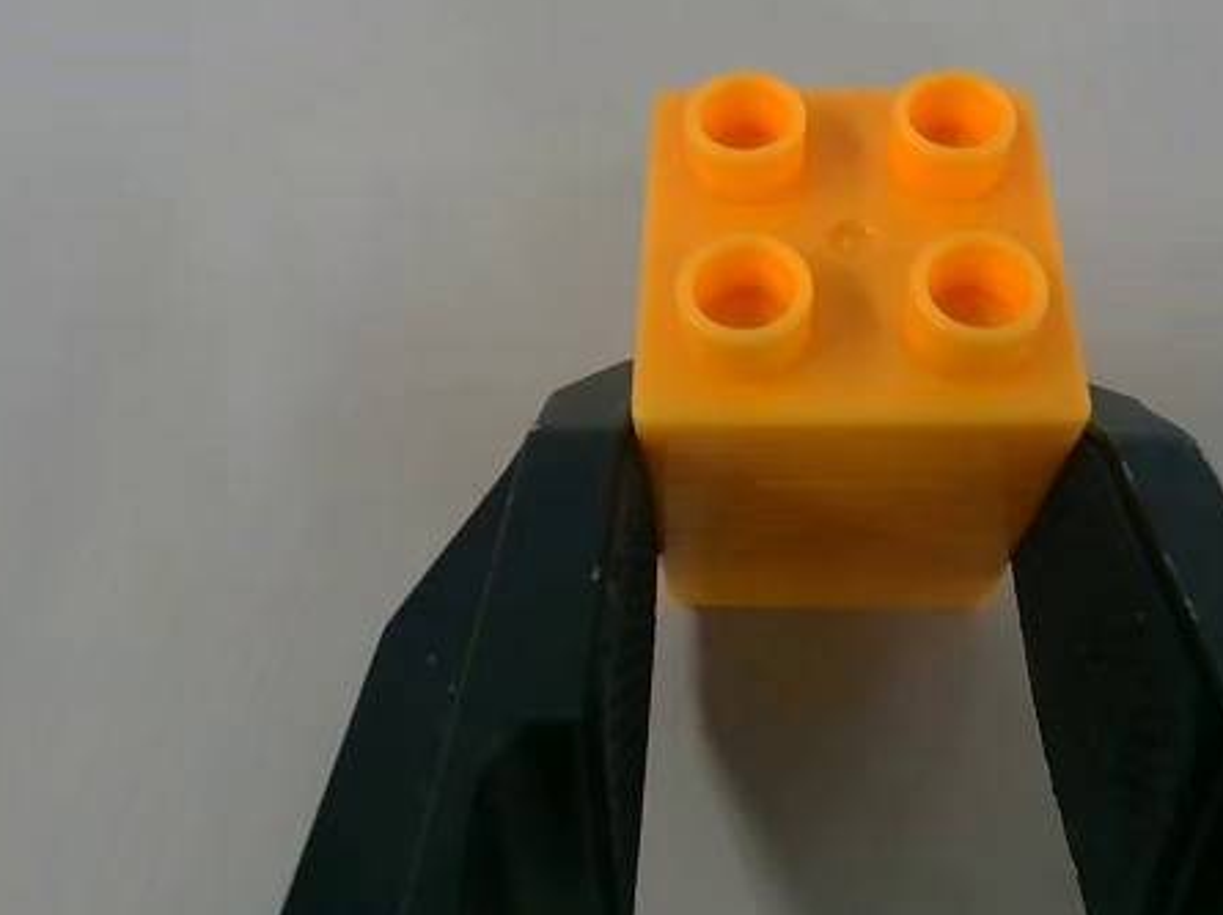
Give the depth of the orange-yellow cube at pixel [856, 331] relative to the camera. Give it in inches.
It's about 3.1 inches away.
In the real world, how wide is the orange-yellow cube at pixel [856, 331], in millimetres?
Looks like 31 millimetres.
